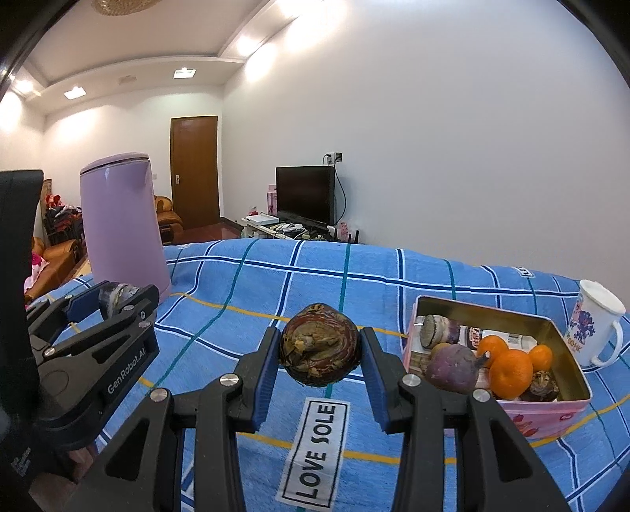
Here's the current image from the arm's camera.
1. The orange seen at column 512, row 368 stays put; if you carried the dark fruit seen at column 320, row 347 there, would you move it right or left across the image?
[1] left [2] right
2
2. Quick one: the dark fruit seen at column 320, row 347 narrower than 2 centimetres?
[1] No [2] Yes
1
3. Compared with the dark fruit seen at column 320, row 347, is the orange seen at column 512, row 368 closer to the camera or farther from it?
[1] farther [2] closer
1
